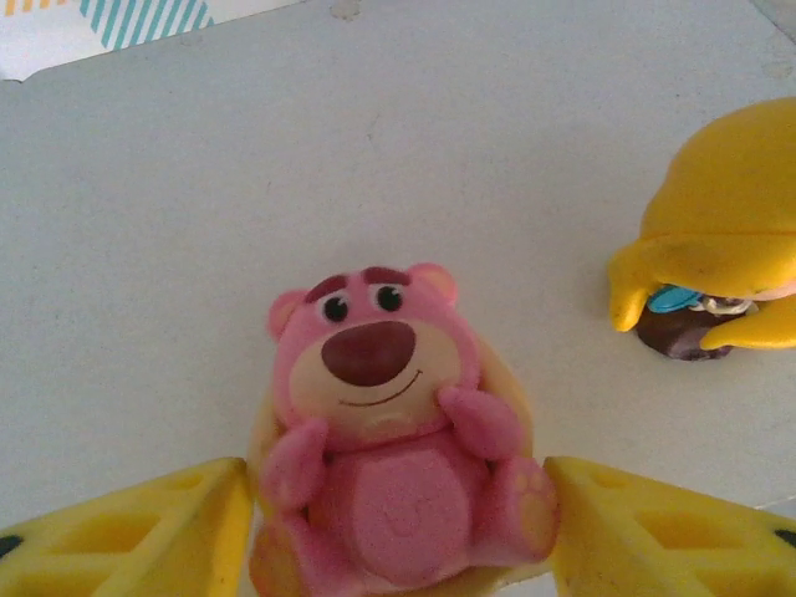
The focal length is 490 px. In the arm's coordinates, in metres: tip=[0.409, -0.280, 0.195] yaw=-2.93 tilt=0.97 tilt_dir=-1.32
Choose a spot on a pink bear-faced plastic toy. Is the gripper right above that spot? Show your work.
Pink bear-faced plastic toy: at (392, 460)
Where the gripper would land: (395, 485)
Offset right in the picture ~ 0.001 m
Offset up in the picture ~ 0.000 m
Picture right, in the arm's axes = (cos(yaw), sin(yaw)) = (cos(-2.93), sin(-2.93)) = (-0.978, -0.210)
Picture up, in the arm's axes = (-sin(yaw), cos(yaw)) = (0.210, -0.978)
Move = offset right * picture right + offset up * picture up = 0.001 * (-0.978, -0.210) + 0.000 * (0.210, -0.978) = (-0.001, 0.000) m
Target = tip + move = (0.409, -0.280) + (-0.001, 0.000) = (0.408, -0.280) m
Distance to move = sqrt((-0.001)**2 + 0.000**2) = 0.001 m
Lined up (within 0.02 m)? 0.001 < 0.02, so yes
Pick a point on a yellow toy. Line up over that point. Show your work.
Yellow toy: at (721, 236)
Where the gripper would land: (395, 485)
Offset right in the picture ~ 0.052 m
Offset up in the picture ~ 0.030 m
Picture right, in the arm's axes = (cos(yaw), sin(yaw)) = (cos(-2.93), sin(-2.93)) = (-0.978, -0.210)
Picture up, in the arm's axes = (-sin(yaw), cos(yaw)) = (0.210, -0.978)
Move = offset right * picture right + offset up * picture up = 0.052 * (-0.978, -0.210) + 0.030 * (0.210, -0.978) = (-0.045, -0.040) m
Target = tip + move = (0.409, -0.280) + (-0.045, -0.040) = (0.364, -0.320) m
Distance to move = sqrt((-0.045)**2 + (-0.040)**2) = 0.060 m
Lined up before moving (within 0.02 m)? 0.060 >= 0.02, so no
